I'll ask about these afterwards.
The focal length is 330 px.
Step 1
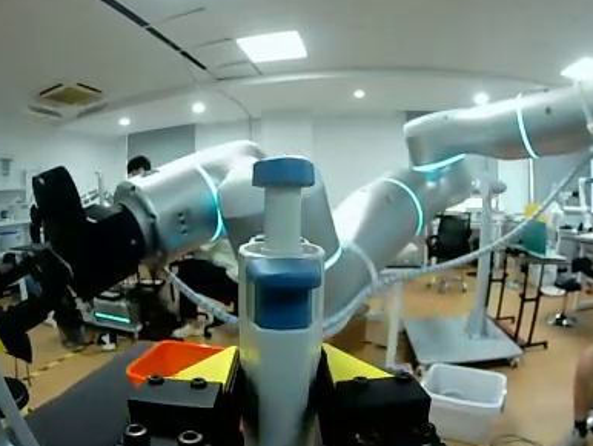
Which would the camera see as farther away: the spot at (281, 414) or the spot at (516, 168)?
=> The spot at (516, 168)
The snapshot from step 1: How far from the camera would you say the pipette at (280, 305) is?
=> 0.09 m
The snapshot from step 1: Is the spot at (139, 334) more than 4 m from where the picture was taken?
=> No
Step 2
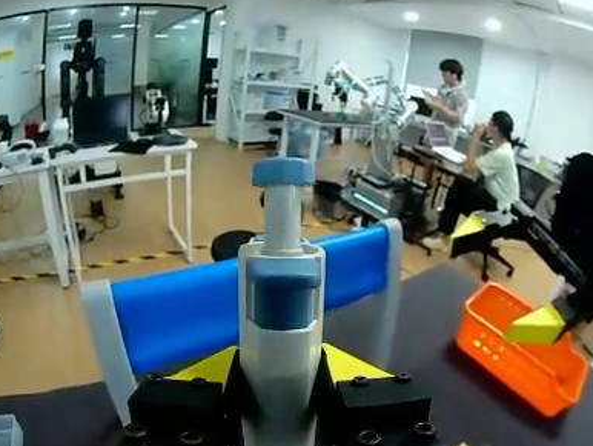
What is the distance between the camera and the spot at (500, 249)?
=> 2.72 m
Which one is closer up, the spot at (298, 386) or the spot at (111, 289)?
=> The spot at (298, 386)
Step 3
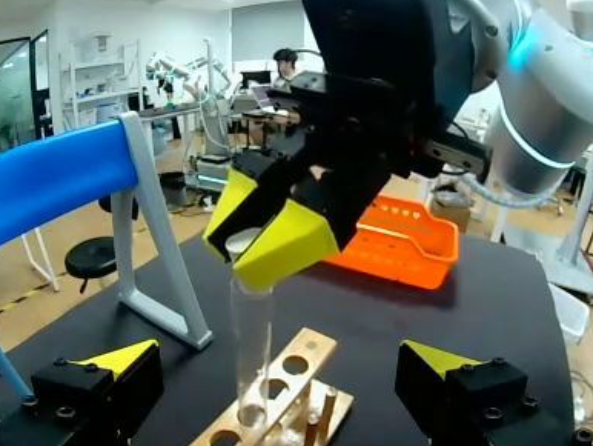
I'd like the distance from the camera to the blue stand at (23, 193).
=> 0.19 m
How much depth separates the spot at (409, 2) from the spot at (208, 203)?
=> 2.51 m
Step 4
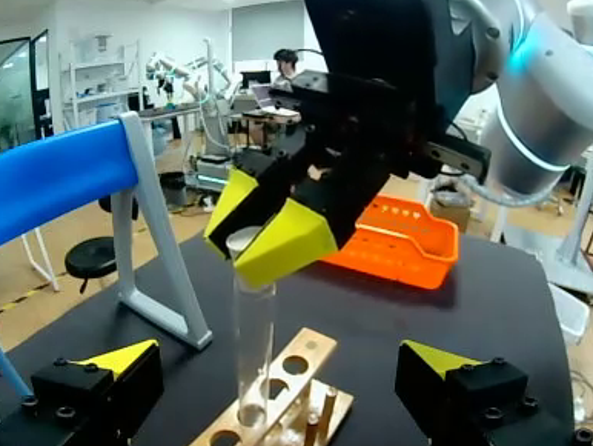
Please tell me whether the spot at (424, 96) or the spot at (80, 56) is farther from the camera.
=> The spot at (80, 56)
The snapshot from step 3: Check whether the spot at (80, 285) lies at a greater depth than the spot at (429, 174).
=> Yes
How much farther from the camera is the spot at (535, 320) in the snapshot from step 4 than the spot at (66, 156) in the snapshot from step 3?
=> 0.18 m
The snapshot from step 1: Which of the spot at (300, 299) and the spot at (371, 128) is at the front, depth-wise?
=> The spot at (300, 299)
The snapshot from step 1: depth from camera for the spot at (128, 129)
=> 5.44 m
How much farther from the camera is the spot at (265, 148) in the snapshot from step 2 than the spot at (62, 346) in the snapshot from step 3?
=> 4.36 m
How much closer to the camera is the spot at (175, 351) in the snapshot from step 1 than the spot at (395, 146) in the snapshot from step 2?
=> 2.34 m
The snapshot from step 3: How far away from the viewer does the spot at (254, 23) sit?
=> 5.36 m
